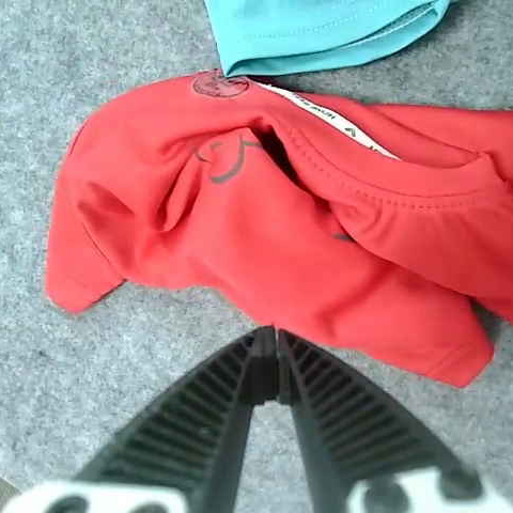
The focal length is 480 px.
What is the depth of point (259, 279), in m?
0.20
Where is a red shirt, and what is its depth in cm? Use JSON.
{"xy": [370, 246], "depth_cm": 19.2}
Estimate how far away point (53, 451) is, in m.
0.27
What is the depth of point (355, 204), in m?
0.19
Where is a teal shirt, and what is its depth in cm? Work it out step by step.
Position in the image: (315, 27)
Opposite edges: (215, 38), (418, 38)
Size in pixels = 418 - 215 = 203 px
True size ≈ 8.9 cm
Distance = focal length × true size / size in pixels = 480 × 8.9 / 203 = 21.0 cm
